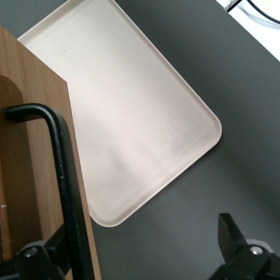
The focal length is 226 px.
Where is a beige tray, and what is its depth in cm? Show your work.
Position in the image: (138, 116)
Edge pixels: (36, 25), (168, 184)
Size in pixels = √((168 − 36)² + (184 − 25)²) = 207 px
True size ≈ 39.8 cm
Depth = focal length × true size / size in pixels = 226 × 39.8 / 207 = 43.5 cm
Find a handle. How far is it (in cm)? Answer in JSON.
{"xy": [67, 175], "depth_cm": 12.4}
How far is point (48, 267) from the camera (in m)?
0.082
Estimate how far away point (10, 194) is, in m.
0.129
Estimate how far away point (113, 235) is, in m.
0.384
